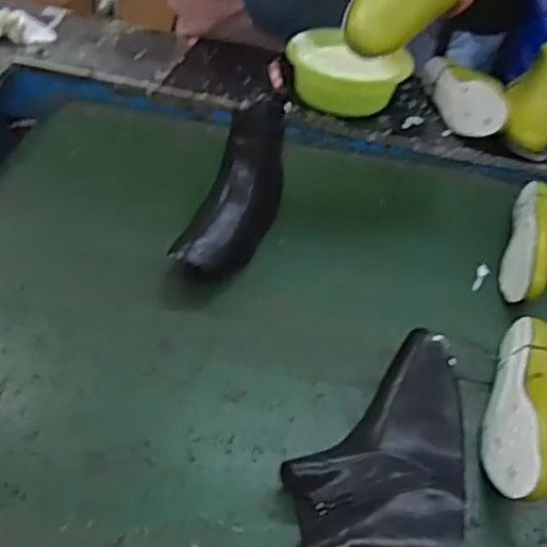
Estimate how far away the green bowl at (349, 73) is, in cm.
106.0
